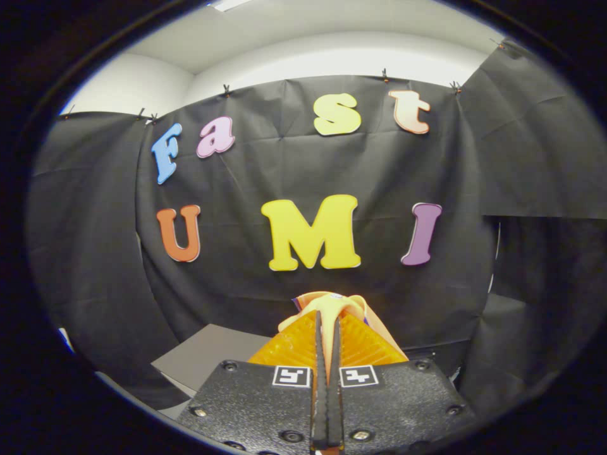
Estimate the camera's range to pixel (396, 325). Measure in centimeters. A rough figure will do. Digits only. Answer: 75
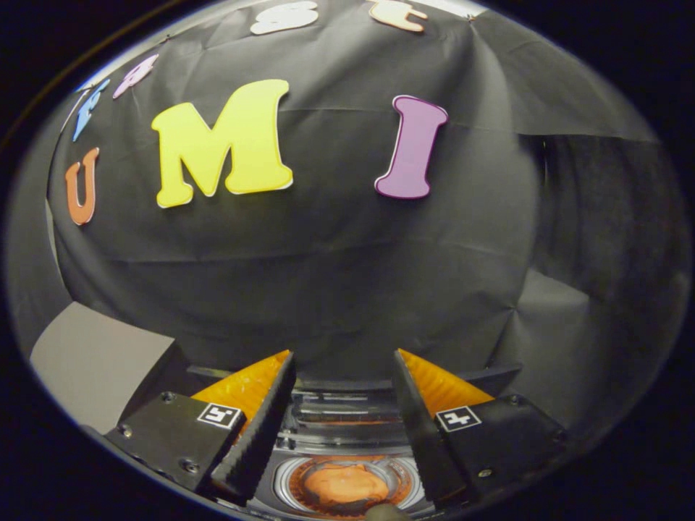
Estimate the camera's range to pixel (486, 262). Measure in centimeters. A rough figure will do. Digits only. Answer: 51
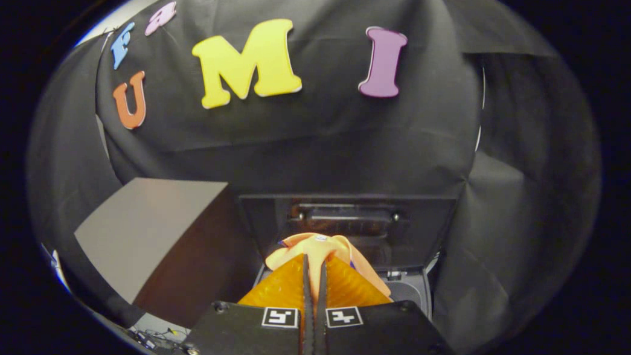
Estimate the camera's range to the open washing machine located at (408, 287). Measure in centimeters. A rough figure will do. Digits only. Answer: 30
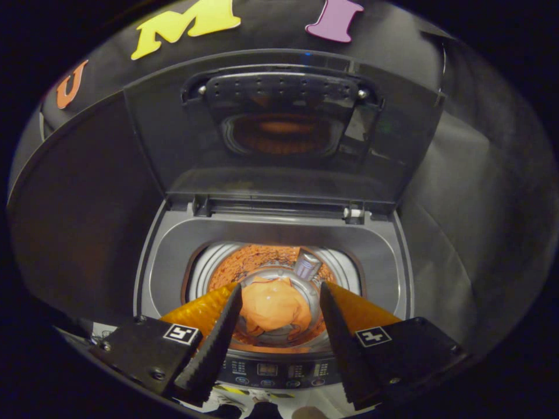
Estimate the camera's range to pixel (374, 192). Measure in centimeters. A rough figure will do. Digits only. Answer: 23
